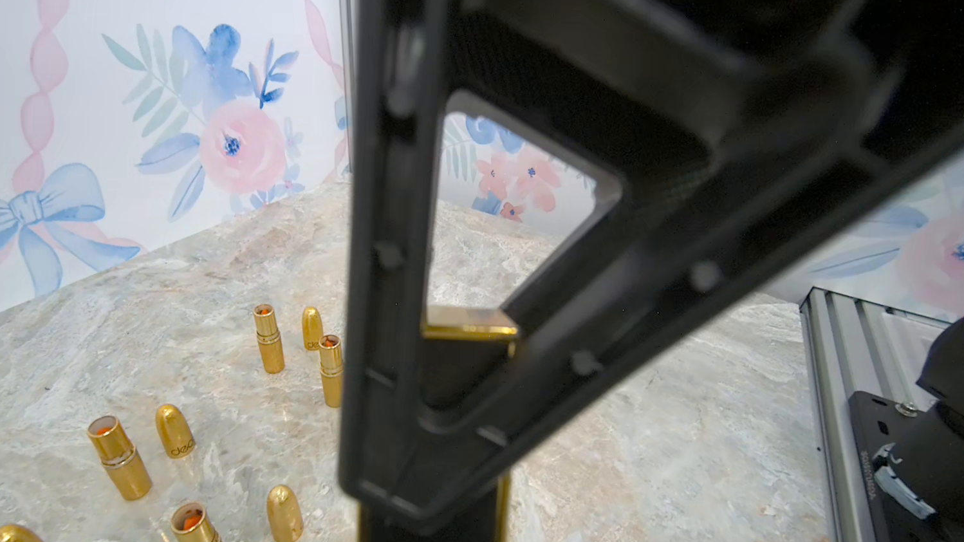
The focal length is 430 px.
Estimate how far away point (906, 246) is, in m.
0.485
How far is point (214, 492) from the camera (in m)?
0.300
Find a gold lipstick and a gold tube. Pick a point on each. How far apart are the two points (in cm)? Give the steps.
Gold lipstick: at (263, 315), depth ≈ 36.1 cm
Gold tube: at (117, 452), depth ≈ 27.0 cm
Gap across the image ≈ 9.9 cm
Depth gap = 36.1 - 27.0 = 9.1 cm
Straight-line distance = √(gap across the image² + depth gap²) = √(9.9² + 9.1²) = 13.4 cm
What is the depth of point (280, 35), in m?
0.624
